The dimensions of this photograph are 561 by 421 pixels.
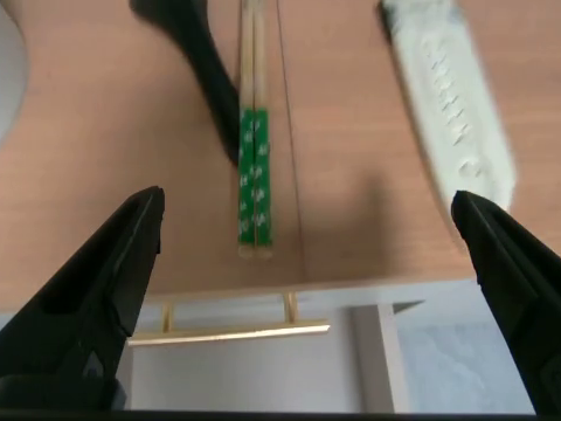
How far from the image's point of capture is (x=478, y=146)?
20.2 centimetres

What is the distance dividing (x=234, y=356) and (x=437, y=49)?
0.46m

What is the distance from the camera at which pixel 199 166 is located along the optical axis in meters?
0.20

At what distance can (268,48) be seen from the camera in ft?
0.79

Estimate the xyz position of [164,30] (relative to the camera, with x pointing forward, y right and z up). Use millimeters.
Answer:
(240, -73, 114)

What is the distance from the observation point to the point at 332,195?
197mm

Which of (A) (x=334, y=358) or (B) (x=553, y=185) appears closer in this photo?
(B) (x=553, y=185)

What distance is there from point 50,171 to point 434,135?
20.2cm

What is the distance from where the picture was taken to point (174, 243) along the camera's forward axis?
0.18 m

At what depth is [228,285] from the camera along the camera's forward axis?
0.18 metres

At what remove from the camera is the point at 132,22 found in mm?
244

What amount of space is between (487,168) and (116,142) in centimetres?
19.8

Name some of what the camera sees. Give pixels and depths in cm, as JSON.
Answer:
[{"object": "black spoon", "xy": [199, 66], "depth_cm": 21.1}, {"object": "white-handled utensil", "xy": [448, 99], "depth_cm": 21.2}]

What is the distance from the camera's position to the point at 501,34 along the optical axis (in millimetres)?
250

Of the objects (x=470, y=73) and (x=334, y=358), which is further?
(x=334, y=358)

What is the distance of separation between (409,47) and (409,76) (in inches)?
0.90

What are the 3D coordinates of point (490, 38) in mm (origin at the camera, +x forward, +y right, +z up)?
(248, 138, 113)

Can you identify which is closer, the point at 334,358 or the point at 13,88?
the point at 13,88
